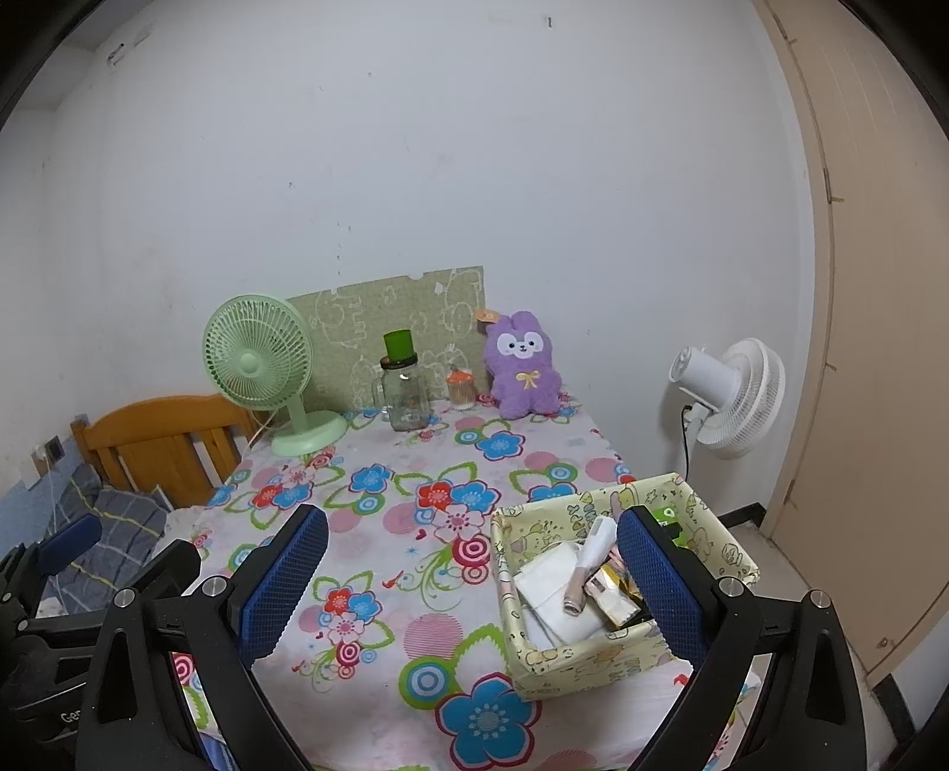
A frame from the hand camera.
Q1. To carry something from the purple plush toy over to the white fan at [736, 392], which direction in the camera image does the arm travel, right or left?
A1. right

Q2. Is it wrong to say the purple plush toy isn't to the left of the green fan at [258, 349]?
A2. no

Q3. If the wrist camera were aimed at the white fan at [736, 392], which way should it pan to aim at the green fan at [258, 349], right or left?
A3. left

